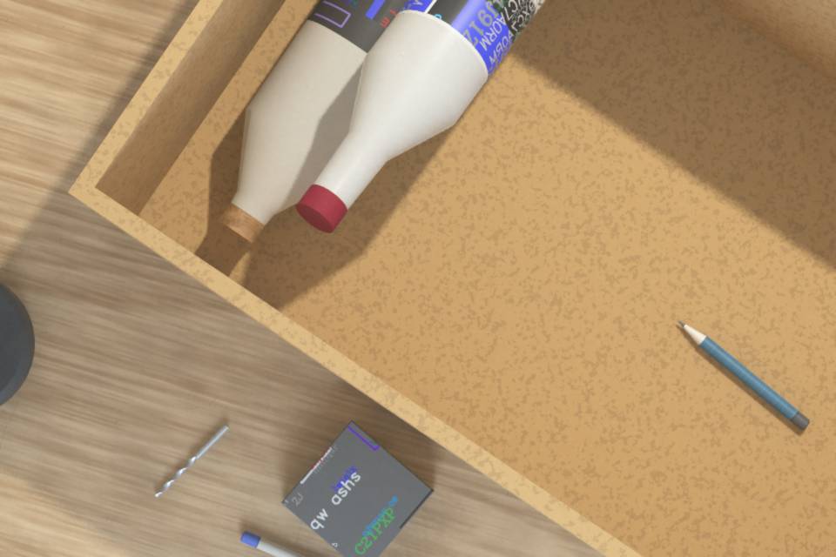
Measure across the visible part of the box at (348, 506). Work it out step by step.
Actual span ≈ 7.9 cm
Opposite edges: (322, 538), (393, 455)
Span in pixels = √((393 - 322)² + (538 - 455)²) = 109 px
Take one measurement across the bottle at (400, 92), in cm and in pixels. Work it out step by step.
Actual span ≈ 7.1 cm
Opposite edges: (363, 65), (448, 127)
Span in pixels = √((448 - 363)² + (127 - 65)²) = 105 px
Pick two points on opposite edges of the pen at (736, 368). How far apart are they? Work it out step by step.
Actual span ≈ 12.1 cm
Opposite edges: (678, 321), (806, 425)
Span in pixels = √((806 - 678)² + (425 - 321)²) = 165 px
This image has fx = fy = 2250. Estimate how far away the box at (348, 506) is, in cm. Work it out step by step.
Distance from the camera = focal length × actual span / span in pixels = 2250 × 7.9 / 109 = 163.1 cm
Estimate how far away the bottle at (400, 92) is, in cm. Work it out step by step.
Distance from the camera = focal length × actual span / span in pixels = 2250 × 7.1 / 105 = 152.1 cm
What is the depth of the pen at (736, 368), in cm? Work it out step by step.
Distance from the camera = focal length × actual span / span in pixels = 2250 × 12.1 / 165 = 165.0 cm
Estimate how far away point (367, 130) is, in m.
1.499
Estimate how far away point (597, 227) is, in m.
1.676
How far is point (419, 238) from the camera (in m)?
1.675
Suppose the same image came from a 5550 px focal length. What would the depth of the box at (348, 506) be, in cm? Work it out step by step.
Distance from the camera = focal length × actual span / span in pixels = 5550 × 7.9 / 109 = 402.2 cm
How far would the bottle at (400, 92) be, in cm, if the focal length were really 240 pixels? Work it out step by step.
Distance from the camera = focal length × actual span / span in pixels = 240 × 7.1 / 105 = 16.2 cm
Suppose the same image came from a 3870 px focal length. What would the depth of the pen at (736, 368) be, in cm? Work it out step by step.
Distance from the camera = focal length × actual span / span in pixels = 3870 × 12.1 / 165 = 283.8 cm
